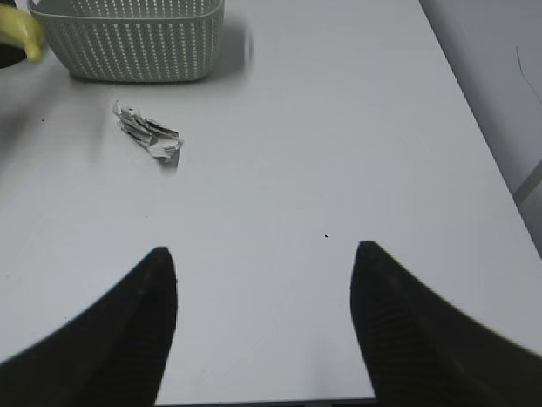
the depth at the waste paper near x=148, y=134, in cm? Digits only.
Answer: 43.4
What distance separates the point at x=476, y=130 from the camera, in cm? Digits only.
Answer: 46.4
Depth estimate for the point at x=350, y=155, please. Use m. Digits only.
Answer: 0.437
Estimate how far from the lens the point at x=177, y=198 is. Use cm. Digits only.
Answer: 40.1
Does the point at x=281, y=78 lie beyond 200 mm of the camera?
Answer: yes
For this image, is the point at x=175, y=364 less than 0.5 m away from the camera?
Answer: yes
